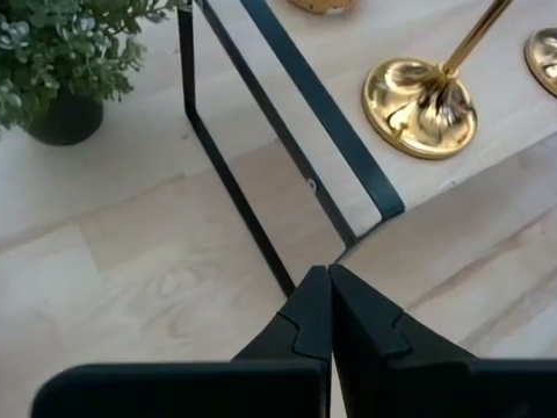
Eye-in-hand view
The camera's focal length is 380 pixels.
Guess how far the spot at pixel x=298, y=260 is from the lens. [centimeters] approx. 32.1 cm
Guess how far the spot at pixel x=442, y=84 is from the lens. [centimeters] approx. 20.5 cm
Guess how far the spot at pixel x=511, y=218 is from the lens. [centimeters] approx. 37.3 cm
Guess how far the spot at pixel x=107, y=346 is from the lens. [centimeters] approx. 27.4 cm
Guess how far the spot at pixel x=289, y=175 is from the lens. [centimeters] approx. 35.1 cm
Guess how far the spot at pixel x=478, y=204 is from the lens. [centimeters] approx. 37.4 cm
